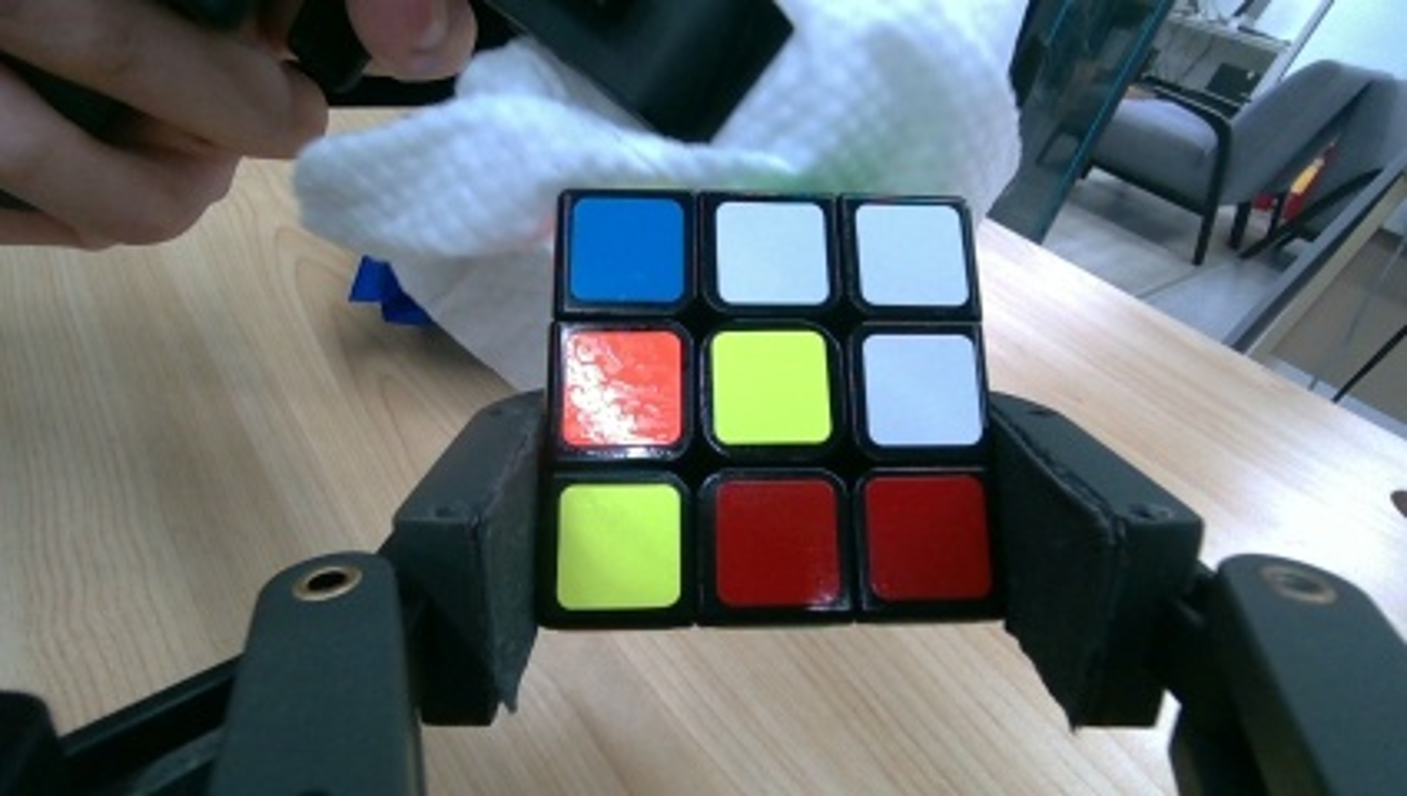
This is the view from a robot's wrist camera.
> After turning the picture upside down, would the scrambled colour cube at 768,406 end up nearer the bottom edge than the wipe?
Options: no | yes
no
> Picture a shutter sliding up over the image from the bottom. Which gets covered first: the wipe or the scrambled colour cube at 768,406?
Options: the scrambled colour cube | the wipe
the scrambled colour cube
